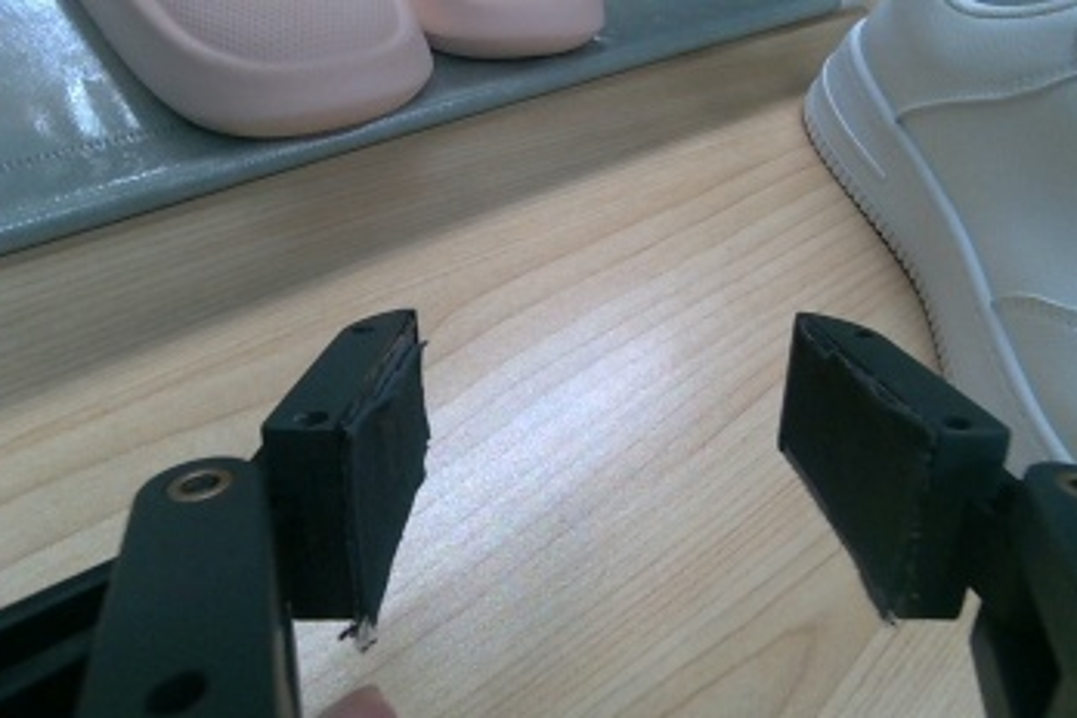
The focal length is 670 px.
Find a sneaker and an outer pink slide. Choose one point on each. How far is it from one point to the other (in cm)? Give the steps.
Sneaker: at (1013, 116), depth ≈ 20.5 cm
Outer pink slide: at (270, 69), depth ≈ 18.6 cm
Offset across the image ≈ 22.0 cm
Depth offset = 20.5 - 18.6 = 1.9 cm
Straight-line distance = √(offset across the image² + depth offset²) = √(22.0² + 1.9²) = 22.1 cm
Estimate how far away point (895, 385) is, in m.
0.085
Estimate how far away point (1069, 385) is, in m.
0.189
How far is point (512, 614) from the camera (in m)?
0.157
